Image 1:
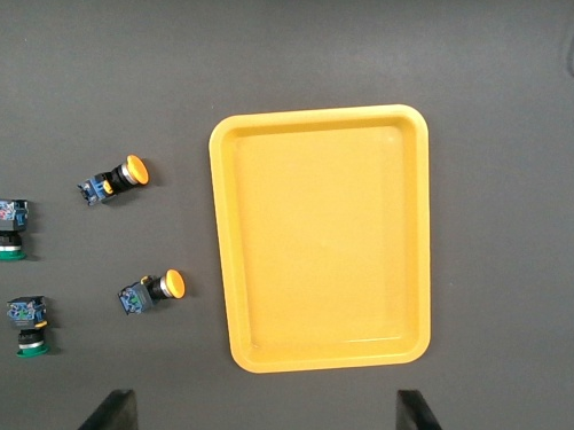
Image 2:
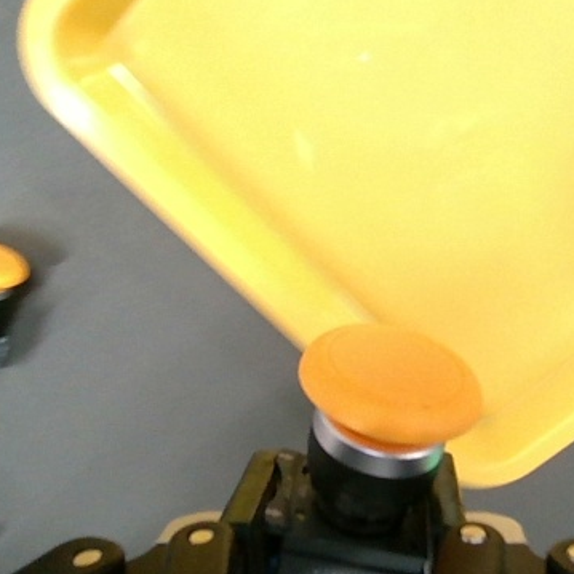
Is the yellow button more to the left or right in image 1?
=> left
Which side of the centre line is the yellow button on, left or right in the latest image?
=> right
